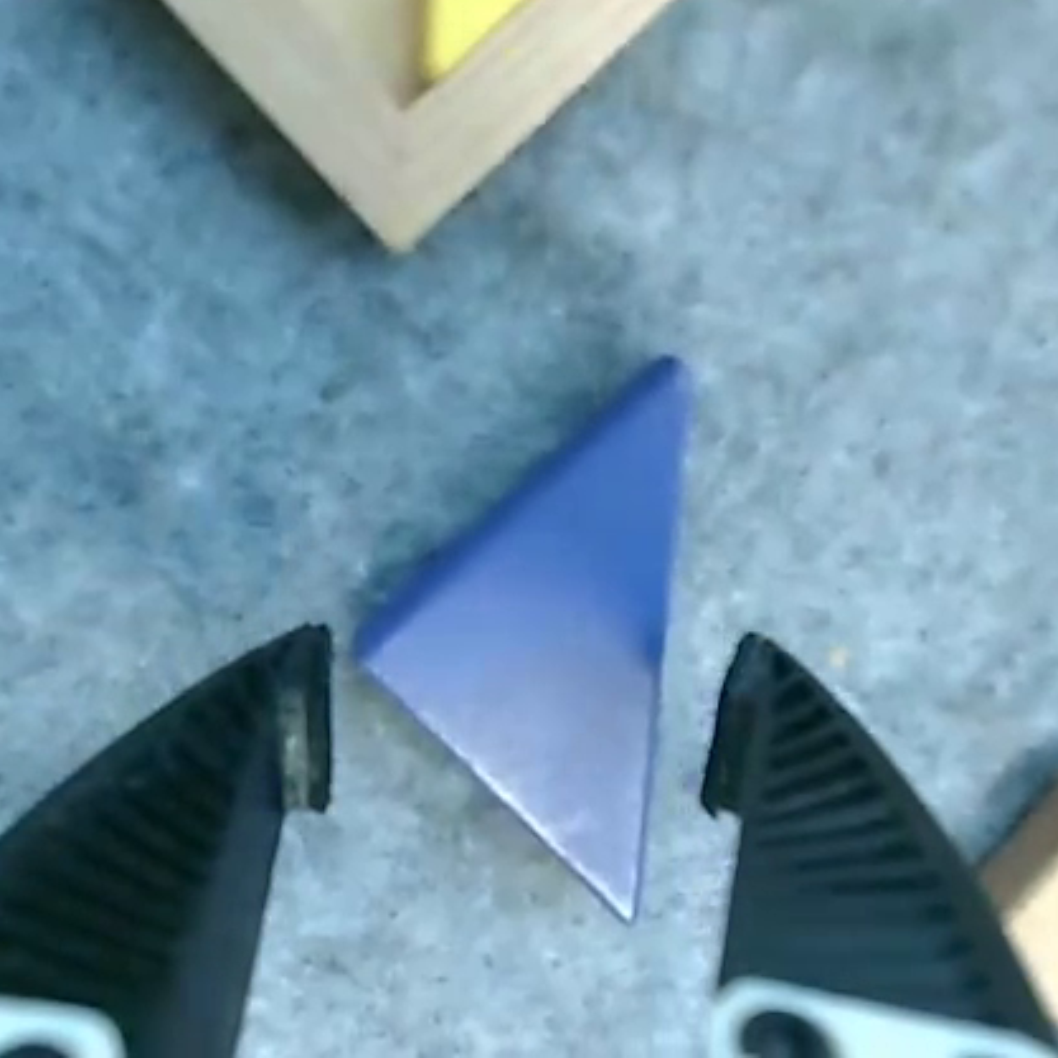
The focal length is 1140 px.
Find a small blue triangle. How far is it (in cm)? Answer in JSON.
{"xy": [521, 645], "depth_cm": 12.7}
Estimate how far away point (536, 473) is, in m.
0.127
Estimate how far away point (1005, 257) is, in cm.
13.0
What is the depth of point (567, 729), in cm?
13.0
